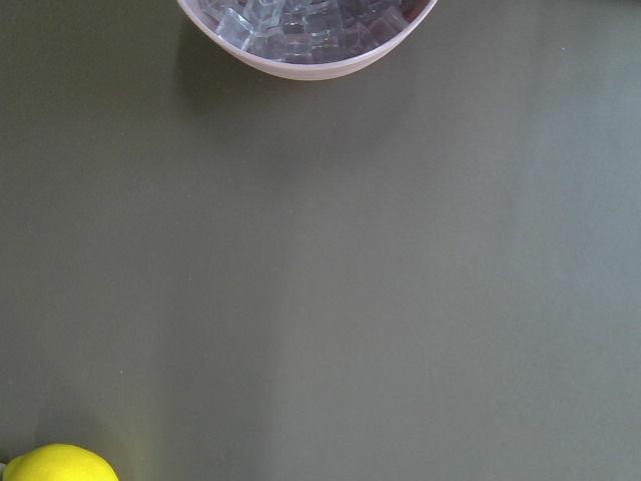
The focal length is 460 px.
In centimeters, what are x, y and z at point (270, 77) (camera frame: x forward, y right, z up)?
(38.9, -4.3, 13.6)

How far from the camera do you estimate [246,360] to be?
0.381 meters

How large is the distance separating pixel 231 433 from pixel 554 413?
0.263 m

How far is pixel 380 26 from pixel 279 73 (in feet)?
0.256

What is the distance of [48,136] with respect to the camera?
389 millimetres

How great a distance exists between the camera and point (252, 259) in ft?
1.259

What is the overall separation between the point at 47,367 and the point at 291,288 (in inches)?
8.35

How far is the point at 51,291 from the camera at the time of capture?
384 millimetres

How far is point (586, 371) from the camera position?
1.239 ft

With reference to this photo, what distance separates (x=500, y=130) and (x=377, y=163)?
4.19 inches

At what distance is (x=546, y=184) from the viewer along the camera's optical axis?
384mm

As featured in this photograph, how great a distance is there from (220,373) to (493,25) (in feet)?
1.210

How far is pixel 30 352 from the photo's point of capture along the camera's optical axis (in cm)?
38.2

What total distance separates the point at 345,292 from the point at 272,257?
0.066m

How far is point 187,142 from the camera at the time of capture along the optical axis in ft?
1.272

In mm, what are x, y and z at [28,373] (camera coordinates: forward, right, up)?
(382, -242, -111)

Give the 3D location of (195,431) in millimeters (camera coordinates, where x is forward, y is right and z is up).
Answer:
(379, -103, -157)

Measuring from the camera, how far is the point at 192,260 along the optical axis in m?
0.384
